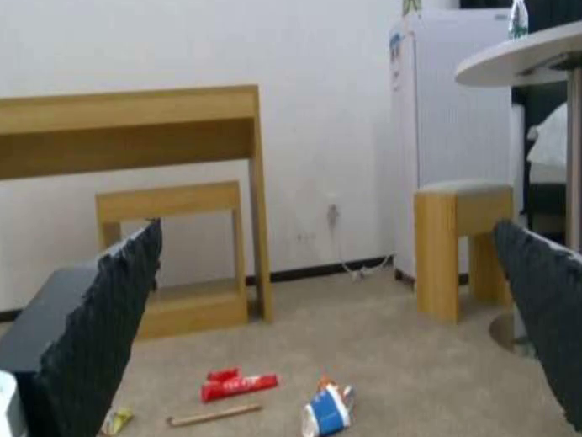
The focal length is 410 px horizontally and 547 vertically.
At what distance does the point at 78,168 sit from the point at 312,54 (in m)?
1.379

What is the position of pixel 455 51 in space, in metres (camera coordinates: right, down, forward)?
(0.806, -0.611, 1.969)

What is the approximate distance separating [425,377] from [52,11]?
2.251 meters

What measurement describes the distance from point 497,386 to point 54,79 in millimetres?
2315

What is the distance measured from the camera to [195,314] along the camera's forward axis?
5.713 ft

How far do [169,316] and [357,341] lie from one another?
0.798m

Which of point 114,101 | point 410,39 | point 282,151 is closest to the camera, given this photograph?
point 114,101

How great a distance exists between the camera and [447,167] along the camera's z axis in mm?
2007

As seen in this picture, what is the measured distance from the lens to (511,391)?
3.650 feet

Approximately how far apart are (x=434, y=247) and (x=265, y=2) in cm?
146.6

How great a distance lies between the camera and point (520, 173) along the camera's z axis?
9.099 ft

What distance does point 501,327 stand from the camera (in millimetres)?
1521

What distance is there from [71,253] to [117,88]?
2.358 ft

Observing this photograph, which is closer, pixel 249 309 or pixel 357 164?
pixel 249 309

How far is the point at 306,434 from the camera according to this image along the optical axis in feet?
3.209

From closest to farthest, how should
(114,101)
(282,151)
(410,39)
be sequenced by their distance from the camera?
(114,101)
(410,39)
(282,151)

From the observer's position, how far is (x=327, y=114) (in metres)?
2.488

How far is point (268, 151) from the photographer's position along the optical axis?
242.3cm

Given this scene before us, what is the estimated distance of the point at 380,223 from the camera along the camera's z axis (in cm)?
257.0

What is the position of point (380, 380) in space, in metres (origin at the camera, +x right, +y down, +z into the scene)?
(0.279, 0.378, 1.233)

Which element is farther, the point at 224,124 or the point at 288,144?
the point at 288,144

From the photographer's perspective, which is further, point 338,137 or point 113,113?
point 338,137

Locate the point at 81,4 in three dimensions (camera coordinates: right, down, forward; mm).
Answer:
(-1118, -854, 2178)
